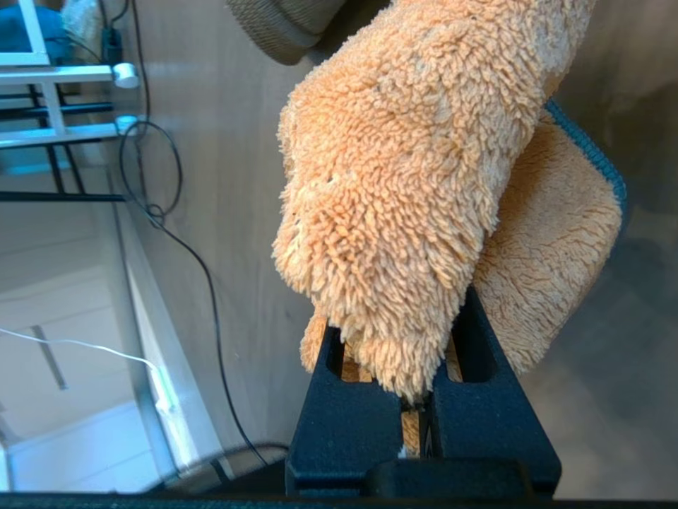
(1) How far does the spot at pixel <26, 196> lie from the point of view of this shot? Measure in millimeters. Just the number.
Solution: 1530
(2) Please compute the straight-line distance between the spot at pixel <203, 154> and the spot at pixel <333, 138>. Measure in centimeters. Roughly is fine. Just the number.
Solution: 64
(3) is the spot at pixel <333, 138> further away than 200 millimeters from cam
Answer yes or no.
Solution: no
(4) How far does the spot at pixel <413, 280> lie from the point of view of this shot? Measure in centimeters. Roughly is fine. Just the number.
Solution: 8
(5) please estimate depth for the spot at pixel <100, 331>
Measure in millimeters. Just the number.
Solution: 2280
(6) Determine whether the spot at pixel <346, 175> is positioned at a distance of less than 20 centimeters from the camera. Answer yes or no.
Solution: yes
